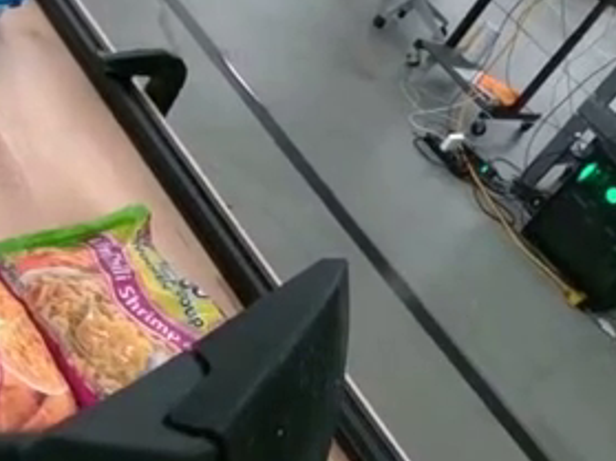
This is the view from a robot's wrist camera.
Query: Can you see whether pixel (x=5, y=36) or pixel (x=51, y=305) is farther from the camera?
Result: Pixel (x=5, y=36), it's more distant.
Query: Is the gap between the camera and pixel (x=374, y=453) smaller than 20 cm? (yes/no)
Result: no
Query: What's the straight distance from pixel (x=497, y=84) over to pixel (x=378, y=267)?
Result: My estimate is 154 cm.
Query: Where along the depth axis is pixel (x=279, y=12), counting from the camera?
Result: 324 cm, roughly.
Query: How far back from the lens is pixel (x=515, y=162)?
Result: Looks like 333 cm.
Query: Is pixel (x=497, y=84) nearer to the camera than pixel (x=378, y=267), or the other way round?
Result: It's pixel (x=378, y=267).
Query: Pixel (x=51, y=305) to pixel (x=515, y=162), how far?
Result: Best guess: 316 cm.
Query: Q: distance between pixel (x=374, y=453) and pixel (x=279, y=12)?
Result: ~300 cm
